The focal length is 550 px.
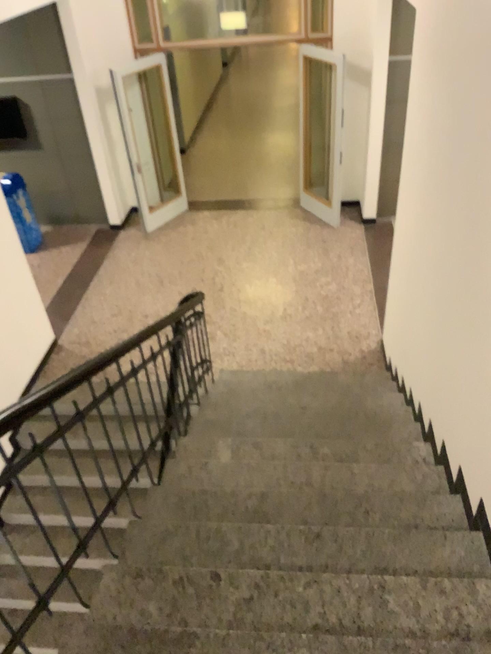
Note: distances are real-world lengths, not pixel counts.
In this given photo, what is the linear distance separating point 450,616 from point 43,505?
1483mm

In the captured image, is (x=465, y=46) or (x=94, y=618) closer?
(x=94, y=618)

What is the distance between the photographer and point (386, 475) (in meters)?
3.02

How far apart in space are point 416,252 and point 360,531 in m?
1.87

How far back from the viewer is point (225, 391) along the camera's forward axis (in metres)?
4.74

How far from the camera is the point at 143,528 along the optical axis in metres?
2.52

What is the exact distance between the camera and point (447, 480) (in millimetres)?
2764

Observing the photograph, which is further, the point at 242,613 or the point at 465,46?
the point at 465,46

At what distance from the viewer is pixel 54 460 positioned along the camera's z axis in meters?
2.00

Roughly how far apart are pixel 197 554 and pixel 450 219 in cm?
202

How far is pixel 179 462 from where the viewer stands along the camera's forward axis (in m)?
3.28

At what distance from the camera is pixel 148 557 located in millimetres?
2309

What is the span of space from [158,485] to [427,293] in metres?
1.90

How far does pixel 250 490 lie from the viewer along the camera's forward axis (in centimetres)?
288

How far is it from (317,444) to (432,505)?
95 centimetres

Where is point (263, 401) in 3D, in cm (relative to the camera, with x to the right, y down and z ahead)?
(15, 66, 442)

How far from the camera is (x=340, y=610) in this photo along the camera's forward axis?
6.57 ft

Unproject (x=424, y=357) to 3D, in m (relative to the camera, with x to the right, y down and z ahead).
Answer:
(1.10, 0.23, 3.32)

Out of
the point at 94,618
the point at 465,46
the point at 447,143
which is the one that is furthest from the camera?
the point at 447,143

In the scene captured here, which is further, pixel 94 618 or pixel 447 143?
pixel 447 143

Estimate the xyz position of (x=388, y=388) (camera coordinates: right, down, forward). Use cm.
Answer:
(122, 58, 462)

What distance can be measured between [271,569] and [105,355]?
3.67ft

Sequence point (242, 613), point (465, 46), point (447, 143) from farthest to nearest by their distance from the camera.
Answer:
point (447, 143)
point (465, 46)
point (242, 613)
